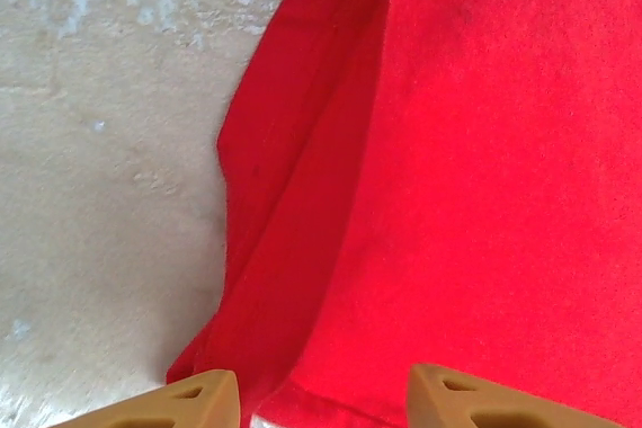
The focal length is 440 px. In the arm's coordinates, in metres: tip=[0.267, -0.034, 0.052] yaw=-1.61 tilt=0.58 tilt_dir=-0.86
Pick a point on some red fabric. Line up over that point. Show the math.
Red fabric: at (451, 135)
Spot straight below the gripper: (270, 342)
Offset right in the image ≈ 0.064 m
Offset up in the image ≈ 0.062 m
Image right, in the arm's axes = (cos(yaw), sin(yaw)) = (cos(-1.61), sin(-1.61)) = (-0.039, -0.999)
Image up, in the arm's axes = (-sin(yaw), cos(yaw)) = (0.999, -0.039)
Move = offset right × image right + offset up × image up = 0.064 × (-0.039, -0.999) + 0.062 × (0.999, -0.039) = (0.059, -0.066) m
Goal = tip + move = (0.267, -0.034) + (0.059, -0.066) = (0.326, -0.100) m
Distance to move = √(0.059² + (-0.066)²) = 0.089 m
Lined up to begin with (within 0.02 m)? 0.089 ≥ 0.02, so no
